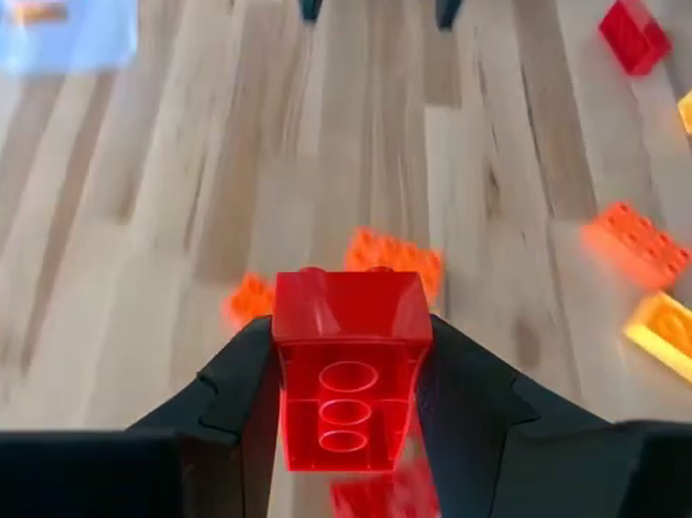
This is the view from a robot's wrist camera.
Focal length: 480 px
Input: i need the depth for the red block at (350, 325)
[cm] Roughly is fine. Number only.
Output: 9
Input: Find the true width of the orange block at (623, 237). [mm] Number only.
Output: 37
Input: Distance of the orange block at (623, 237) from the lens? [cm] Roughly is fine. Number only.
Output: 33
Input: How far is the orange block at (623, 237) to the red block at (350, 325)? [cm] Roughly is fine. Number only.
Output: 33
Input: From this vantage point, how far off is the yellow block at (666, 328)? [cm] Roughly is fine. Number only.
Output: 31
